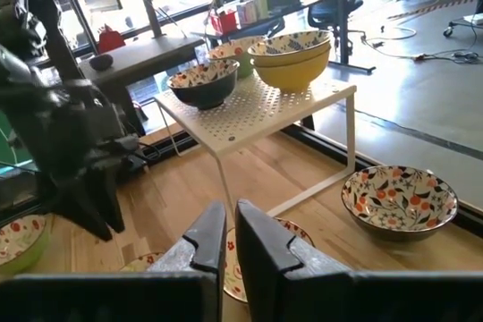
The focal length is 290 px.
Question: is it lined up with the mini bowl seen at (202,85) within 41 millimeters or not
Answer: Yes.

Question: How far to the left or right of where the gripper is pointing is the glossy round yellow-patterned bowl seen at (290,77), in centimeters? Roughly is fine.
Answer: right: 11

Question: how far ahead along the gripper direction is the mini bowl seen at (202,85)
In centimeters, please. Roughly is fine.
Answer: 35

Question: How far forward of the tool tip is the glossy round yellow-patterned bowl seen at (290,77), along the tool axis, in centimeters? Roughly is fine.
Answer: 33

